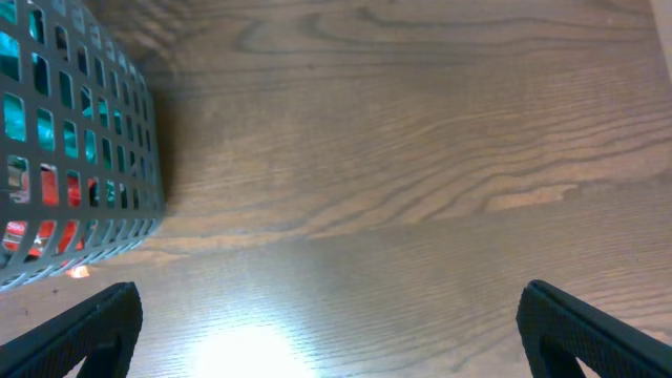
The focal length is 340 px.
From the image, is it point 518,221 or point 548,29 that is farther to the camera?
point 548,29

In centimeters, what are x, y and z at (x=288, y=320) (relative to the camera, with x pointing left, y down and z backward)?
(5.3, 15.8, -40.3)

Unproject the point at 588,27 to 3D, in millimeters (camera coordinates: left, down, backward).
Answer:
(-344, -215, -454)

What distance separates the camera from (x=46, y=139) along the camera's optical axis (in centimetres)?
21.1

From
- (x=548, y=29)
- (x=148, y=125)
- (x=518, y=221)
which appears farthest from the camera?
(x=548, y=29)

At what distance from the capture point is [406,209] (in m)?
0.42

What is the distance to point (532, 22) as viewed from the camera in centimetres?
45.3

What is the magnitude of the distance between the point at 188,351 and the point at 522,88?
1.734 ft

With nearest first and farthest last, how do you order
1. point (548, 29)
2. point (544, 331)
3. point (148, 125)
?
point (544, 331)
point (148, 125)
point (548, 29)

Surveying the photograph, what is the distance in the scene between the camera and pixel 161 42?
0.44 metres

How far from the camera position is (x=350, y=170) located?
425 mm

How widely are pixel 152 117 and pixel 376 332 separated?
1.238 ft

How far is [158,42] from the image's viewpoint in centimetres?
44.0

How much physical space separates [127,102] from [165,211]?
0.14 meters

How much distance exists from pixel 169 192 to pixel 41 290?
18.7cm

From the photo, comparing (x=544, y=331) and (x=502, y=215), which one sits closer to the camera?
(x=544, y=331)

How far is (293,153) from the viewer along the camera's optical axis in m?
0.43

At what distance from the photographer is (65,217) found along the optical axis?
0.21 m

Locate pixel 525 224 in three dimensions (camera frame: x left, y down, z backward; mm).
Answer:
(-240, 46, -422)

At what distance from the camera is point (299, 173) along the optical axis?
424 mm

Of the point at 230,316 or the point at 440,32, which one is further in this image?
the point at 440,32

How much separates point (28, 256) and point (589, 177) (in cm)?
55.9

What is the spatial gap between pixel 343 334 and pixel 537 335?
0.35 m
